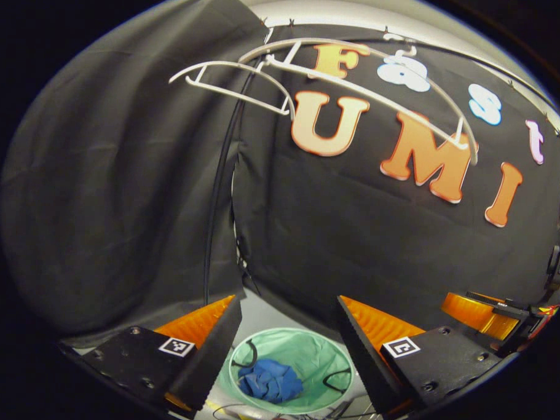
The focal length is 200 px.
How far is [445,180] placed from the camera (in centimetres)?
51.7

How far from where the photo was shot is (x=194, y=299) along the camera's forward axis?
3.350 ft

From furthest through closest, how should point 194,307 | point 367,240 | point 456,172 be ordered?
point 194,307 > point 367,240 > point 456,172

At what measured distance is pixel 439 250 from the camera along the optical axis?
0.582 m

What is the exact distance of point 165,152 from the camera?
61.1 centimetres

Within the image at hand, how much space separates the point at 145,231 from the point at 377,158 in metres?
0.947

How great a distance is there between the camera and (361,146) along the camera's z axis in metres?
0.665

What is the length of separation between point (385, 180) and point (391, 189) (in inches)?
1.77

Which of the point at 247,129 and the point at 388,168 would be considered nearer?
the point at 388,168

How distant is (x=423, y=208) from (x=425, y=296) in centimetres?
48.4

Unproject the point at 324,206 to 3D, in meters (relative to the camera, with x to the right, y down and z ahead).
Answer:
(0.185, -0.018, 0.808)

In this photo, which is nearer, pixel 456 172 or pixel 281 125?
pixel 456 172

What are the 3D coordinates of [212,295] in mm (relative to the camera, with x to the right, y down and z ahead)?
(-416, 589, 1049)

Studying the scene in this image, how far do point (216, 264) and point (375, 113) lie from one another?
1.138m

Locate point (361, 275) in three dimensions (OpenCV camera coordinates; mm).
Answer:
(362, 334, 786)

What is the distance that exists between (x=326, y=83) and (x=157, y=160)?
74.9 centimetres

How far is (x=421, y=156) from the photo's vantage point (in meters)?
0.547

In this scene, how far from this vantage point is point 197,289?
1.024 metres

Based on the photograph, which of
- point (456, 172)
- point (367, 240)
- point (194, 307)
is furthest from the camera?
point (194, 307)

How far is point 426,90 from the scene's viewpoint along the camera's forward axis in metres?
0.454

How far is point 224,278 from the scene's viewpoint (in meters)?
1.086

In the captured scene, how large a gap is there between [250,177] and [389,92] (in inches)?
30.71
